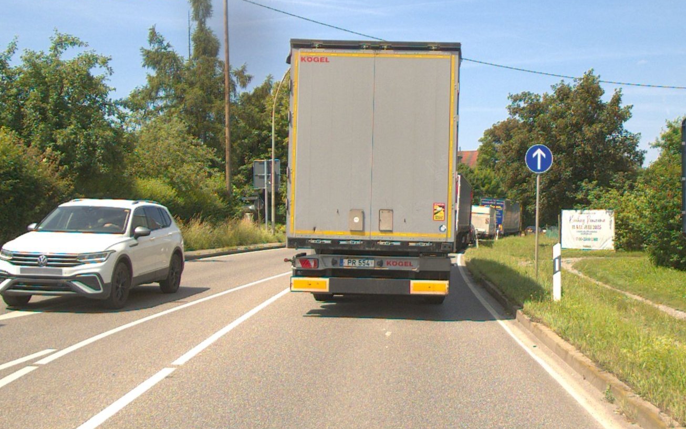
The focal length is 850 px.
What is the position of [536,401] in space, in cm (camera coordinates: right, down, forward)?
(162, 150, 702)

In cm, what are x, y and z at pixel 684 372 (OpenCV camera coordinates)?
(294, 129, 713)

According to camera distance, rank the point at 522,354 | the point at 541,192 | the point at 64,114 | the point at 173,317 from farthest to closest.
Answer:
the point at 541,192 → the point at 64,114 → the point at 173,317 → the point at 522,354

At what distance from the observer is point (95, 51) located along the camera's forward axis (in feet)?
83.9

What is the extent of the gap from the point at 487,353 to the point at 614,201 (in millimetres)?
29765

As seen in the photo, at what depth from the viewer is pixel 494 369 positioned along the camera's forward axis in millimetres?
8511

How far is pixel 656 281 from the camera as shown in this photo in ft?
75.9

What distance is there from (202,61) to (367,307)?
36.8 m

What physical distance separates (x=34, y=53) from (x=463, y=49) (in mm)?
18103

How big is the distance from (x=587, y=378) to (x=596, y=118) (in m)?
38.3

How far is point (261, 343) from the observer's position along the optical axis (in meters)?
10.0

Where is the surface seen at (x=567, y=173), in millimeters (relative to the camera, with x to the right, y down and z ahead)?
(11316, -1996, 42256)

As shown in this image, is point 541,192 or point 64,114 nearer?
point 64,114

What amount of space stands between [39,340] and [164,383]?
315cm

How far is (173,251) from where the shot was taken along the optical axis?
631 inches

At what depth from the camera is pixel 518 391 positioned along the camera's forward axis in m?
7.52

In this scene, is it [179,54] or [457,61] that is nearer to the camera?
[457,61]

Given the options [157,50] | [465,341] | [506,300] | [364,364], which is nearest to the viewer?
[364,364]

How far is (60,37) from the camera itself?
86.8 ft

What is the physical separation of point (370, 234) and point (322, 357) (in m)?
3.60

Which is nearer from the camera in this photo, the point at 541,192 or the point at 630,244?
the point at 630,244

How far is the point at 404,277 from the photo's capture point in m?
13.6

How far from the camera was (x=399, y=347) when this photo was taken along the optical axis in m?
9.91
